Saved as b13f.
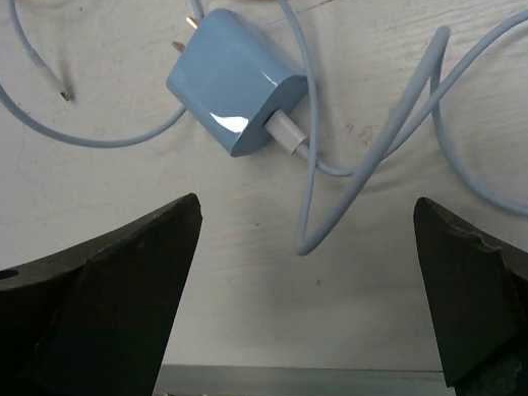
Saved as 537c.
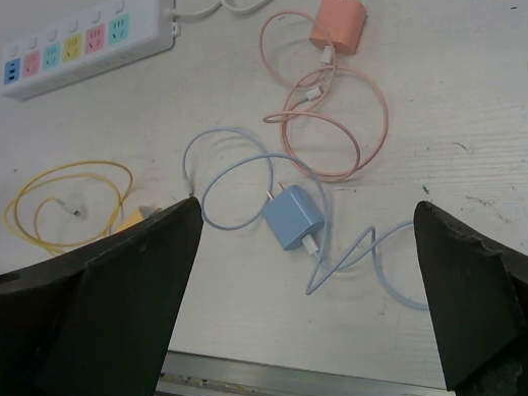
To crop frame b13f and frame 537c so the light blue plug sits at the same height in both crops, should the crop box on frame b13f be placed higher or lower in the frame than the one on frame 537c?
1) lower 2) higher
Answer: 2
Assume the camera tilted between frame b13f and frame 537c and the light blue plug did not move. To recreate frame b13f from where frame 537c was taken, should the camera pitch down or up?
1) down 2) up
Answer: 1
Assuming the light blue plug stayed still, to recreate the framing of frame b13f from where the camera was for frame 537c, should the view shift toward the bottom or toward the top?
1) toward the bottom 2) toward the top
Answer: 1
